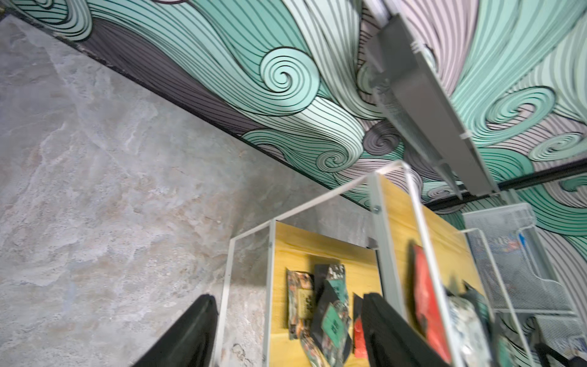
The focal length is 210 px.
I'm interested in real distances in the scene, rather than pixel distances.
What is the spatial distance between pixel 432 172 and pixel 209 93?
2.320 feet

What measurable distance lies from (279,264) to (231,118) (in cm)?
37.1

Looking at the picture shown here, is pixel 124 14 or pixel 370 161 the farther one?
pixel 370 161

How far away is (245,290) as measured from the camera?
417mm

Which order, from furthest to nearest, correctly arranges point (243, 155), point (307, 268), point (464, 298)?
1. point (243, 155)
2. point (307, 268)
3. point (464, 298)

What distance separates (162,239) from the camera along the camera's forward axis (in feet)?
1.16

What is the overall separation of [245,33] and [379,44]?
0.23 m

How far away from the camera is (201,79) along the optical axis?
0.44 m

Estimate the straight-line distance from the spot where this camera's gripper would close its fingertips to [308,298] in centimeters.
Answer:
23.4

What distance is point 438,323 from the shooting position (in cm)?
14.9

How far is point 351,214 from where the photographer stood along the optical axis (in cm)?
77.1

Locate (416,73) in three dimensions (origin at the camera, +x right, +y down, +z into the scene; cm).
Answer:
(15.3, -12.8, 24.7)

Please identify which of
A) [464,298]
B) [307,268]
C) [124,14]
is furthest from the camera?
[124,14]

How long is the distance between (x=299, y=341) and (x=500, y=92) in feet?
1.94

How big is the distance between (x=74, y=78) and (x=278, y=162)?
0.43 metres

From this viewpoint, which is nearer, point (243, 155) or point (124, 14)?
point (124, 14)

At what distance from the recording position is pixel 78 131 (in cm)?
32.8

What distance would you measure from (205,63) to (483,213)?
87.3 cm

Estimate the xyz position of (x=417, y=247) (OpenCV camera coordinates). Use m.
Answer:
(0.116, 0.052, 0.187)

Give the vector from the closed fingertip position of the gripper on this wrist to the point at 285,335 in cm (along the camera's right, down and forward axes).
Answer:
(-0.6, 12.9, 17.1)

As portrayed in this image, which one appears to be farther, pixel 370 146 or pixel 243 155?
pixel 370 146

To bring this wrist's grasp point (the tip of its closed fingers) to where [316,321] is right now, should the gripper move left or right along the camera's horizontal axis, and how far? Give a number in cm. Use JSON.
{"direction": "right", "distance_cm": 3.8}

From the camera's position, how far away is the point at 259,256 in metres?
0.46

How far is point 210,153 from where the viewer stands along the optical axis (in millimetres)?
465

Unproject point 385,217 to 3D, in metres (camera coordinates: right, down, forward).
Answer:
(0.083, 0.025, 0.178)

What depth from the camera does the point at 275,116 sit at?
0.51 metres

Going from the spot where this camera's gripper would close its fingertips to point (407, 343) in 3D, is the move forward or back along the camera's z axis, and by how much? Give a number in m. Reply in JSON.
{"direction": "back", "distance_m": 0.031}
